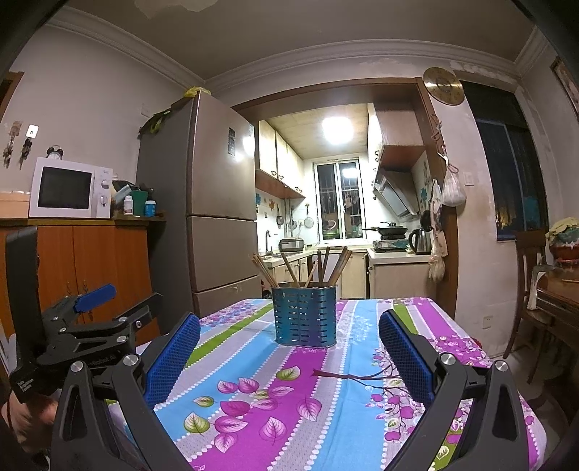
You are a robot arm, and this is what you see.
Range to the spot at pixel [264, 202]?
A: 464.6 inches
B: 118.8 inches
C: 60.1 inches
D: 234.9 inches
Answer: B
The spot at pixel [230, 244] and the spot at pixel [413, 131]: which is further from the camera?
A: the spot at pixel [413, 131]
B: the spot at pixel [230, 244]
Answer: A
distance the spot at pixel [264, 202] and the spot at pixel [270, 391]
A: 245.3 inches
B: 112.5 inches
C: 51.6 inches
Answer: B
From the camera, how far is the spot at pixel [182, 213]?
A: 21.3 inches
B: 12.1 inches
C: 37.6 inches
D: 6.9 inches
Answer: C
Which one is farther, camera-wise: the spot at pixel [270, 391] or the spot at pixel [172, 285]?
A: the spot at pixel [172, 285]
B: the spot at pixel [270, 391]
Answer: A
Any idea how far the spot at pixel [182, 213] is from the spot at pixel [230, 244]?
A: 47.0 inches
B: 12.5 inches
C: 24.3 inches
D: 6.5 inches
Answer: B
What's the distance from my viewpoint to the spot at pixel [398, 144]?
A: 108.1 inches
B: 203.4 inches
C: 57.5 inches
D: 382.5 inches
Answer: C
